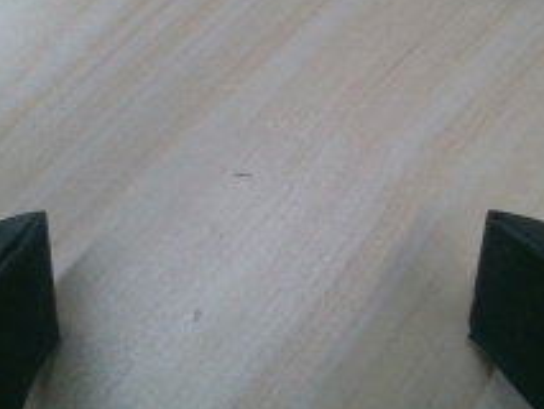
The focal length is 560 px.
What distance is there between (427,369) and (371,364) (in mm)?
10

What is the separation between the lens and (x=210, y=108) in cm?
12.8

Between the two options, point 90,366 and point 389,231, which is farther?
point 389,231

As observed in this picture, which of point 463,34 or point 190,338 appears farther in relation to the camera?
point 463,34

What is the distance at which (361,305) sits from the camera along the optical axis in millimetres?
110

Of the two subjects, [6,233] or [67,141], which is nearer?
[6,233]

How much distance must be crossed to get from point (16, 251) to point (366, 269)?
0.221 feet

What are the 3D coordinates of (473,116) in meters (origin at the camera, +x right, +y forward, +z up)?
(0.046, 0.135, 0.020)

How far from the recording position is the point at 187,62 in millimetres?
133

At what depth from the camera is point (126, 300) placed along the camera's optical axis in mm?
104

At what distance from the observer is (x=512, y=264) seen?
8.5cm

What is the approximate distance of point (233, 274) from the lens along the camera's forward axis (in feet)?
0.359

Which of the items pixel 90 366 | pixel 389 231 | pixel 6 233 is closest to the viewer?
pixel 6 233

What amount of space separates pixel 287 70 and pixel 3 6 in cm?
7.5

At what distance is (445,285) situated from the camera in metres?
0.114

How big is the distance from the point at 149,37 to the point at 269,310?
0.075 m

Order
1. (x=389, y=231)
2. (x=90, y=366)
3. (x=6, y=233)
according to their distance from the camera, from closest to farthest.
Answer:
(x=6, y=233), (x=90, y=366), (x=389, y=231)

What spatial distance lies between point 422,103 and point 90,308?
3.47 inches

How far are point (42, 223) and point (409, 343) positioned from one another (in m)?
0.070

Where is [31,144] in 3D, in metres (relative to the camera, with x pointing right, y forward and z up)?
(-0.053, 0.118, 0.013)

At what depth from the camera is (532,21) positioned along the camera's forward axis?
0.500ft

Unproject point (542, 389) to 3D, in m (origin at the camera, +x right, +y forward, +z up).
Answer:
(0.037, 0.081, -0.026)

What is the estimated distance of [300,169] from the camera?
12.3 centimetres
